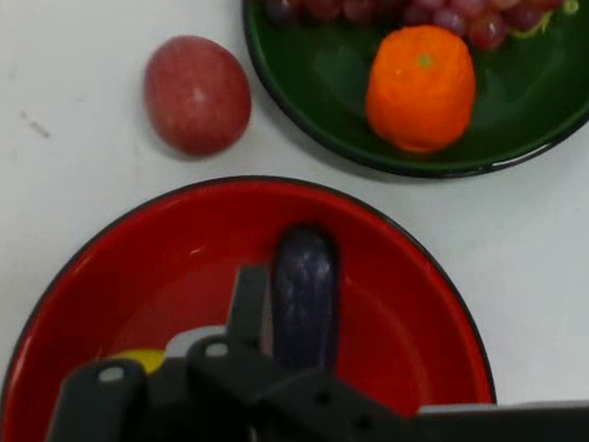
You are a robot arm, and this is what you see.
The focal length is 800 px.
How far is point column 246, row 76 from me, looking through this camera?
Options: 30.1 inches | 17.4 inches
17.4 inches
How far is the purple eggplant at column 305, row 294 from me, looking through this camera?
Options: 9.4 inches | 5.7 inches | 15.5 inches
15.5 inches
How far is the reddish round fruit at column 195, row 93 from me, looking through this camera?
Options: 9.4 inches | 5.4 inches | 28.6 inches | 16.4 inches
16.4 inches
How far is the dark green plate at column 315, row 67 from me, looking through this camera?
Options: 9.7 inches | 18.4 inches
18.4 inches
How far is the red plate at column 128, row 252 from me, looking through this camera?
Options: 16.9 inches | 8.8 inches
16.9 inches
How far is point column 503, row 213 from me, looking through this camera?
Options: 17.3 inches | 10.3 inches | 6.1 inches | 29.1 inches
17.3 inches
